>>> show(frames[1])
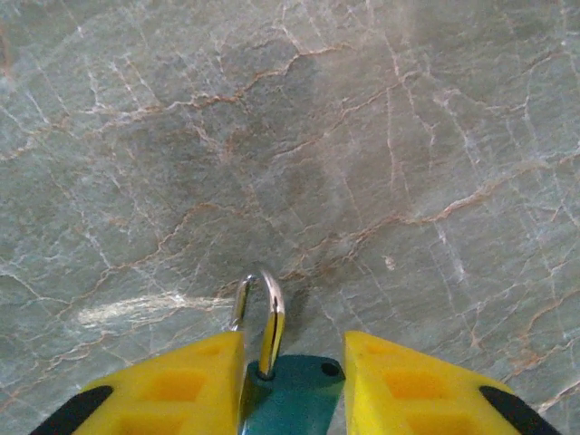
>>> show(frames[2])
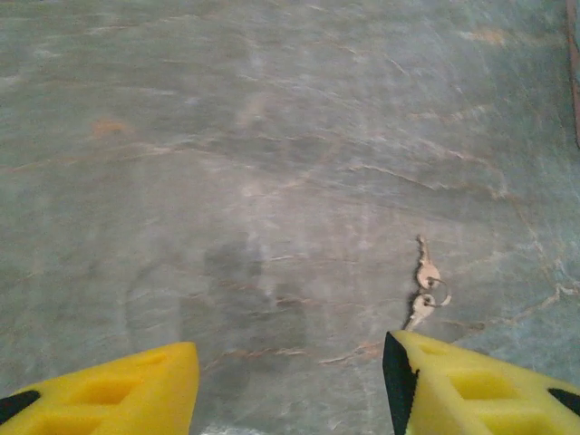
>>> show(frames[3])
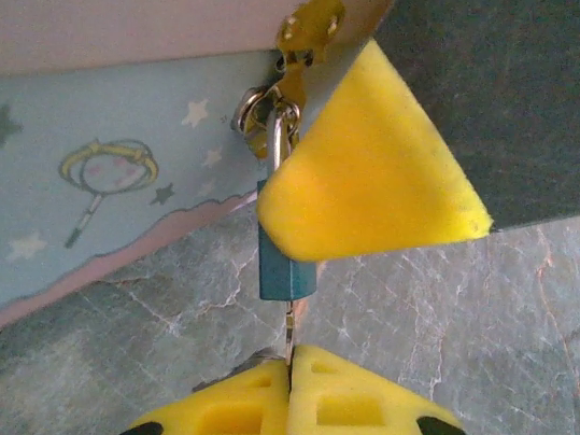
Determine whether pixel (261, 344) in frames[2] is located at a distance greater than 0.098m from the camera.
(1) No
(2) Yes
(2) Yes

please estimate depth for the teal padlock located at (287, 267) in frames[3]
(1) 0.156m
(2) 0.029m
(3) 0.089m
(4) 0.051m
(3) 0.089m

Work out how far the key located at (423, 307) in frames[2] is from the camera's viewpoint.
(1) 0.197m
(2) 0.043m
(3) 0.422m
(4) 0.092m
(1) 0.197m

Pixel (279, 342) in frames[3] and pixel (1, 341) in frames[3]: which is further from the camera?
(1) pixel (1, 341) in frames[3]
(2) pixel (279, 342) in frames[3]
(2) pixel (279, 342) in frames[3]

